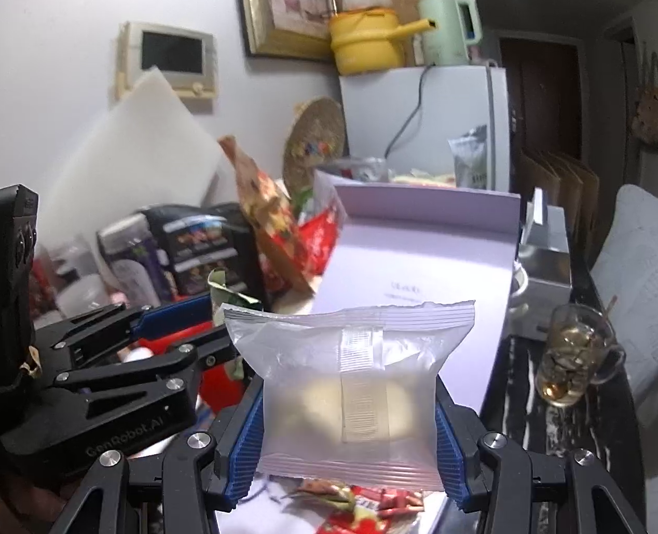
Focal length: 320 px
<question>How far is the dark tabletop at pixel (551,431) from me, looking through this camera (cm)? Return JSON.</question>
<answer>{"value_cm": 26.8}</answer>
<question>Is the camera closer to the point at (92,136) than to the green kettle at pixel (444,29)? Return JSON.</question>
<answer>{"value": true}</answer>
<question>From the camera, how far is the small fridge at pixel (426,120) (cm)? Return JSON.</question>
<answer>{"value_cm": 83.4}</answer>
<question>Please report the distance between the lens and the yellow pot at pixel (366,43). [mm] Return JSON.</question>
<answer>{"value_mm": 755}</answer>
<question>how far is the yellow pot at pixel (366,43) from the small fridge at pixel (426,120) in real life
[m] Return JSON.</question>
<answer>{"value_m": 0.293}</answer>
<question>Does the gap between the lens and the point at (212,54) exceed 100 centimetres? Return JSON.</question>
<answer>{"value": false}</answer>
